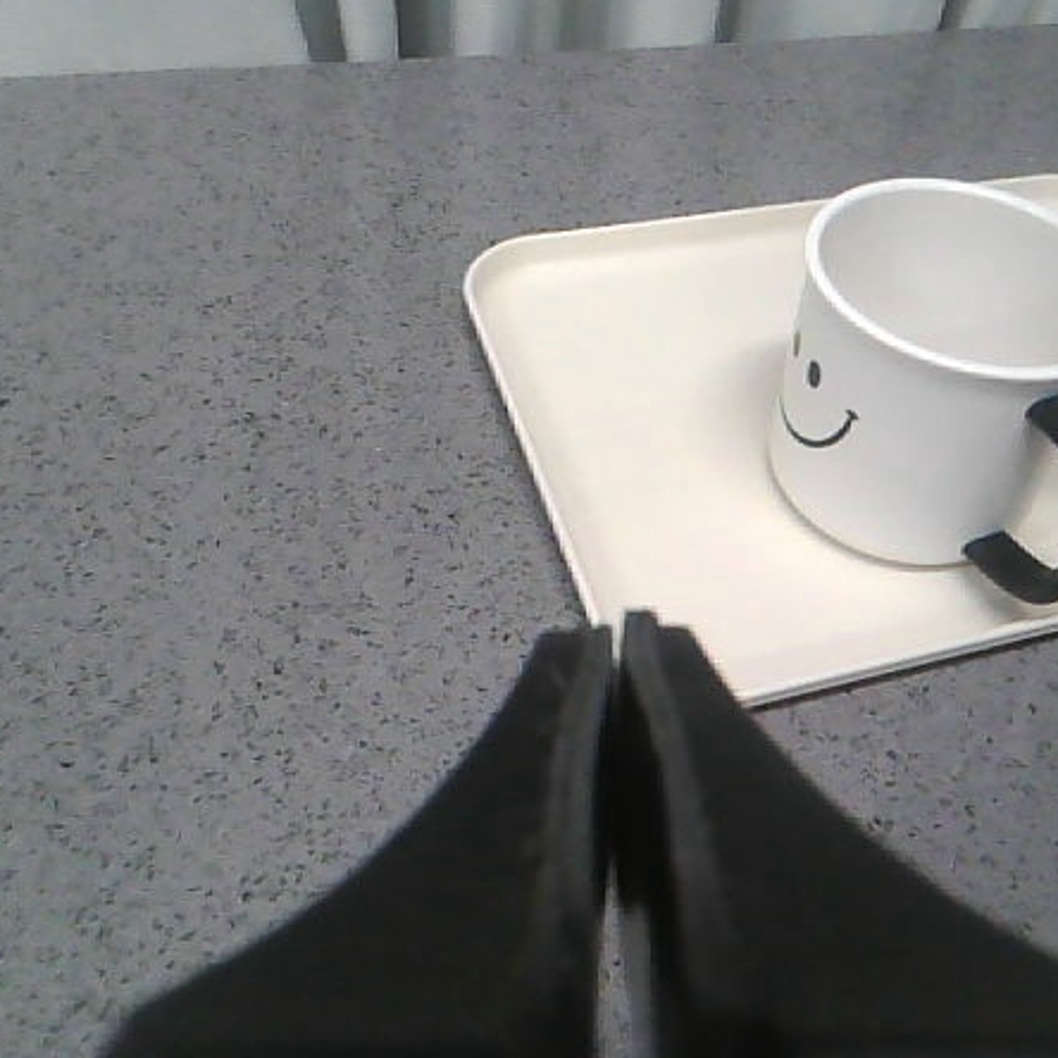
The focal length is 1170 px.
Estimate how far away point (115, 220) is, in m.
0.458
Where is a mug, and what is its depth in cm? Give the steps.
Position in the image: (963, 308)
Opposite edges: (933, 564), (1003, 192)
Size in the image = sqrt((1003 - 933)^2 + (564 - 192)^2) = 379 px
Real size ≈ 11.4 cm
Depth = focal length * real size / size in the image = 1170 * 11.4 / 379 = 35.2 cm
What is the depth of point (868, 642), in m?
0.338
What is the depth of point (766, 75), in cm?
60.2
